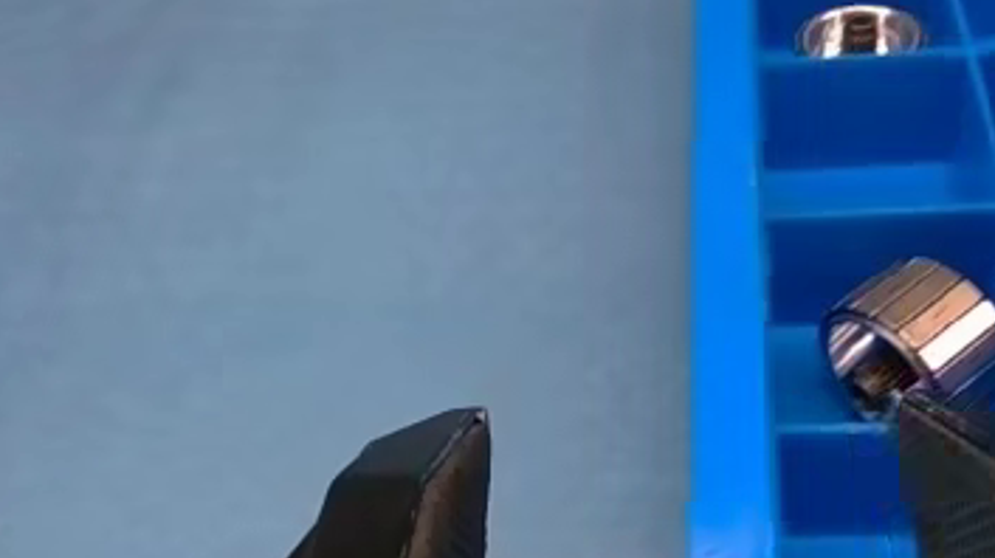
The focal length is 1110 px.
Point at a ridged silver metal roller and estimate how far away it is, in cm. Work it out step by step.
Position in the image: (917, 331)
Edge pixels: (842, 382), (986, 298)
Span in the image = √((986 - 842)² + (382 - 298)²) = 167 px
Actual span ≈ 3.5 cm
Distance from the camera = focal length × actual span / span in the image = 1110 × 3.5 / 167 = 23.3 cm
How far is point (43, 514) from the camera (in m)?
0.275
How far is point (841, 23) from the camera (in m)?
0.331
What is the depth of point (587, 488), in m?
0.259
